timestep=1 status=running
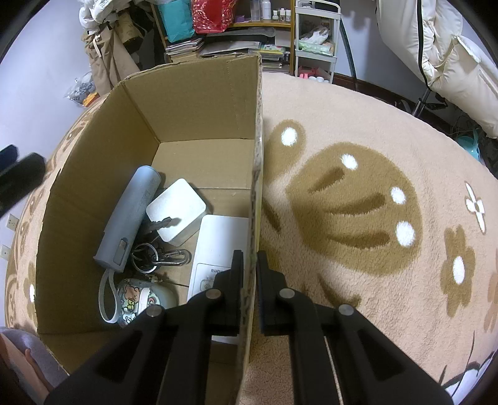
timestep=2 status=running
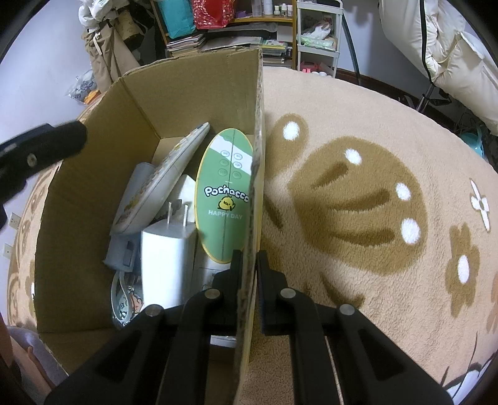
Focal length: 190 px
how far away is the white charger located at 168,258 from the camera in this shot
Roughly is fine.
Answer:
Roughly 102 millimetres.
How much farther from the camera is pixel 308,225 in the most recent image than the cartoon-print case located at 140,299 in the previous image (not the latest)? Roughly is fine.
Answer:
39 millimetres.
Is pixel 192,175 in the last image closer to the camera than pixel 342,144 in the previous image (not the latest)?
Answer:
Yep.
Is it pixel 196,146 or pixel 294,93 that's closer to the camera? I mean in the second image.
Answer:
Pixel 196,146.
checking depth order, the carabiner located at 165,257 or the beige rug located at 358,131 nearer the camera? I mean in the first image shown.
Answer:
The carabiner.
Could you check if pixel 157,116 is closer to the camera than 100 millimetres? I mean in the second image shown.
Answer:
Nope.
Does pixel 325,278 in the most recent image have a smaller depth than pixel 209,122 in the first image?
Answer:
Yep.
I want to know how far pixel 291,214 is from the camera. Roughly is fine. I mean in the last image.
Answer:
Roughly 175 millimetres.
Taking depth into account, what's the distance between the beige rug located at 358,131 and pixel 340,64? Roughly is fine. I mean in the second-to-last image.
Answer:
Roughly 1096 millimetres.
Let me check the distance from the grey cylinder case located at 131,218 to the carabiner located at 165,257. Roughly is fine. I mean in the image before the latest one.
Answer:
Roughly 49 millimetres.
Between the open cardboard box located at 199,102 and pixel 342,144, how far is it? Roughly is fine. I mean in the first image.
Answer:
Roughly 178 millimetres.
